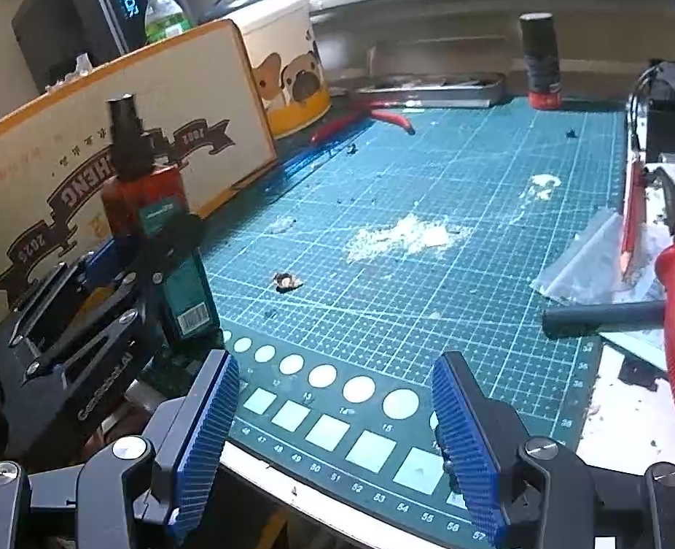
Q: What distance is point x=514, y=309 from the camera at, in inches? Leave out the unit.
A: 8.0
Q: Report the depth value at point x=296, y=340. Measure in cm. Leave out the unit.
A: 22.8
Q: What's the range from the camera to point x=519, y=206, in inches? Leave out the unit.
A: 10.7
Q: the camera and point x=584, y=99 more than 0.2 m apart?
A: yes
